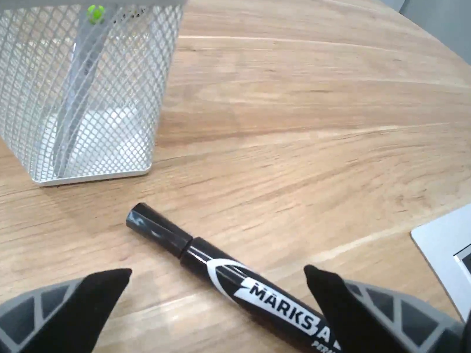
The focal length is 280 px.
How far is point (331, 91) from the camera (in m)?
0.284
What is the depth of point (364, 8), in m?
0.554
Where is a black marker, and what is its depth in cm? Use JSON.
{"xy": [240, 284], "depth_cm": 12.9}
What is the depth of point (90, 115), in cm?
12.2
